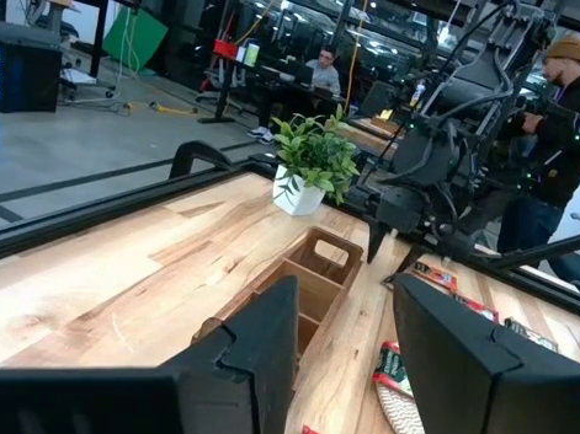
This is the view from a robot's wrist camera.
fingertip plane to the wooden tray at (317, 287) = 0.262 m
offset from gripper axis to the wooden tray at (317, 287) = left 0.007 m, then down 0.139 m
